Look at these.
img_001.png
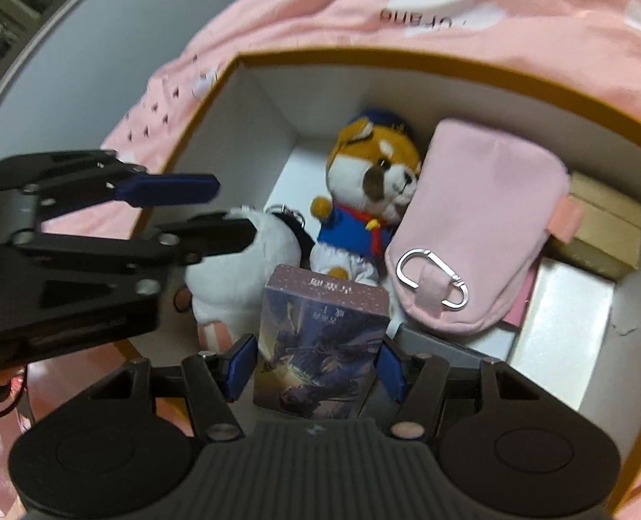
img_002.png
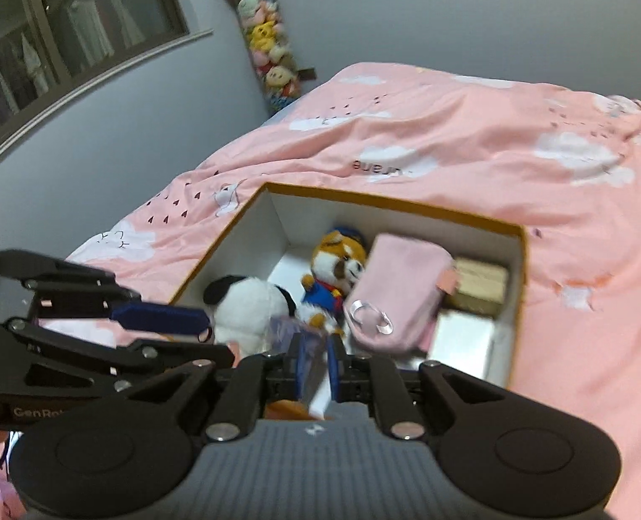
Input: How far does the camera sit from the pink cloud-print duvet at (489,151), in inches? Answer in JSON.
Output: {"estimate_in": 17.9}
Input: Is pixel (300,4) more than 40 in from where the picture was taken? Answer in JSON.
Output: {"estimate": true}
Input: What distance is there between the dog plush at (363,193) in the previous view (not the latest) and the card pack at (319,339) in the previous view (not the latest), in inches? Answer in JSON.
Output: {"estimate_in": 3.9}
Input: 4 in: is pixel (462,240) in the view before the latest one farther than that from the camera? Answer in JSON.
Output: {"estimate": true}
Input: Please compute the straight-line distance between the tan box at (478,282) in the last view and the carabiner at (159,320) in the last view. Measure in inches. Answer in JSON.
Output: {"estimate_in": 10.9}
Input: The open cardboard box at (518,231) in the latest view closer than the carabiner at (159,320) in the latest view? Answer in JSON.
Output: {"estimate": false}
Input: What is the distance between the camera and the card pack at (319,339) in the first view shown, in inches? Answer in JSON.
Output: {"estimate_in": 4.5}
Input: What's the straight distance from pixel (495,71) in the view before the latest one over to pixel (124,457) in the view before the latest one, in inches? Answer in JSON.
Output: {"estimate_in": 7.7}
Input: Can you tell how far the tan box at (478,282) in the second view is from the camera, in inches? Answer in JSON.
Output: {"estimate_in": 11.1}
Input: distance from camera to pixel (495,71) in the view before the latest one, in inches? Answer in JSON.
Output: {"estimate_in": 4.7}
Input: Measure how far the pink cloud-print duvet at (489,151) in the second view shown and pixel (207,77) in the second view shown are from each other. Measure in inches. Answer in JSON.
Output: {"estimate_in": 66.0}
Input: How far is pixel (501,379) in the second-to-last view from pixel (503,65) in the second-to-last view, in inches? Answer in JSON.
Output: {"estimate_in": 5.6}
